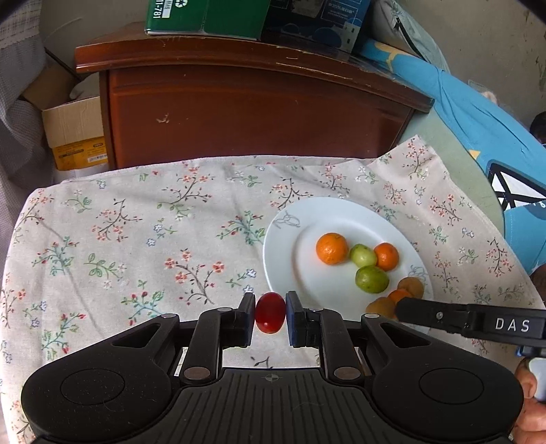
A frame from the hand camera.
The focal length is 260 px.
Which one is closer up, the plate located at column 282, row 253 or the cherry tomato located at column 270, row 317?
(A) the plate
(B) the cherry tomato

B

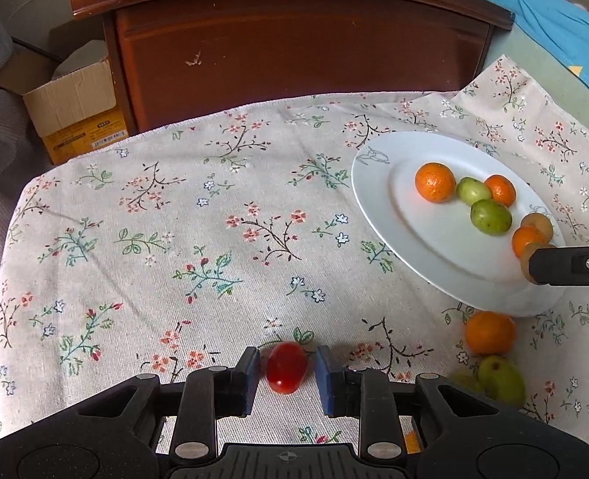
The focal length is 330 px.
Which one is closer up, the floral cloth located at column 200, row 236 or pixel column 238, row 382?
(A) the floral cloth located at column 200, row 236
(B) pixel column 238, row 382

B

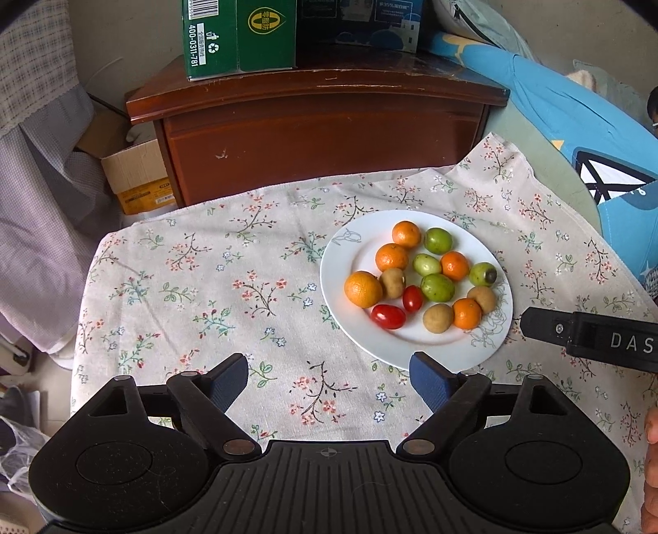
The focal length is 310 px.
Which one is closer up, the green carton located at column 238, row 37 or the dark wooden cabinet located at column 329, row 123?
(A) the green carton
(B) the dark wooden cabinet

A

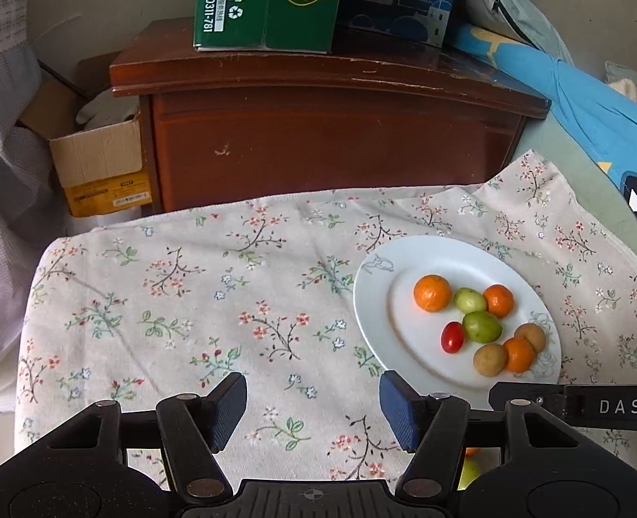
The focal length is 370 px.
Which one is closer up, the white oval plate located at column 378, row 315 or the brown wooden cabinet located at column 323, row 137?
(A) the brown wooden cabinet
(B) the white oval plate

B

